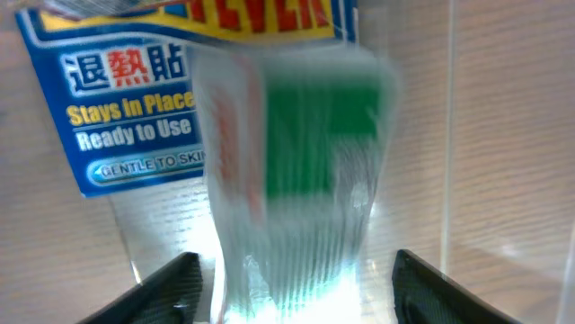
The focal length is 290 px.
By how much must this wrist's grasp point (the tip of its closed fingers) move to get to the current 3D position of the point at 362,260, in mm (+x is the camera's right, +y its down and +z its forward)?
(40, 20, 64)

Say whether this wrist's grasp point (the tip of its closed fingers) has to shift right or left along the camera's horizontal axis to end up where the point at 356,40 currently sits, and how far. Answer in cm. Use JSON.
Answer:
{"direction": "right", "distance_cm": 2.3}

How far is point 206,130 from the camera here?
0.10 metres

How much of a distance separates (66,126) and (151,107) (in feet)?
0.09

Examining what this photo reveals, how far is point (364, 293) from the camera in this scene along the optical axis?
166mm

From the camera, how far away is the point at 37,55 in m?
0.09

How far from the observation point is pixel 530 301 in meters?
0.18

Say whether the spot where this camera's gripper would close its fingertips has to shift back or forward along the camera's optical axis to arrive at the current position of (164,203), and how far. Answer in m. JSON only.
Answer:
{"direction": "forward", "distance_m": 0.040}

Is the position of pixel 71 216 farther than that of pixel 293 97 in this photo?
Yes

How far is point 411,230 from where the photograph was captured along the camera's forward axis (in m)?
0.16

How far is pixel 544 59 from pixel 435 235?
0.338 ft

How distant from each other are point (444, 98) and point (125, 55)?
13.5cm

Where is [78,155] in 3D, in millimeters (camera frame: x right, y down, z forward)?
(-69, -2, 94)

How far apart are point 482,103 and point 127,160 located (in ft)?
0.52

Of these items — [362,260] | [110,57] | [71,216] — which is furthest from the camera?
[362,260]

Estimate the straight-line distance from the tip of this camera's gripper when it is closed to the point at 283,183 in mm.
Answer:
27

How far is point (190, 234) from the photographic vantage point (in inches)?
5.55

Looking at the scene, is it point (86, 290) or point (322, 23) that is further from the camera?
point (86, 290)

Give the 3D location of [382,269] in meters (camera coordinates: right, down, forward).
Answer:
(0.052, 0.060, 0.163)

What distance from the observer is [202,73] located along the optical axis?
93 mm

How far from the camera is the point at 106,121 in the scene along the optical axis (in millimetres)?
93

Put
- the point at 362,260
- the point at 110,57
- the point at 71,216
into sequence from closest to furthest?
the point at 110,57, the point at 71,216, the point at 362,260

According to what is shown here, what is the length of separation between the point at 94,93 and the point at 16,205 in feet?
0.26

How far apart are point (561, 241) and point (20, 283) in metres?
0.29

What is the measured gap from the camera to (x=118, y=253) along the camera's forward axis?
0.456ft

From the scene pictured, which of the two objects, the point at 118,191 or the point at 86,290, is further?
the point at 86,290

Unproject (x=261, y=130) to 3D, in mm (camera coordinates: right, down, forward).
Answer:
(-9, -10, 95)
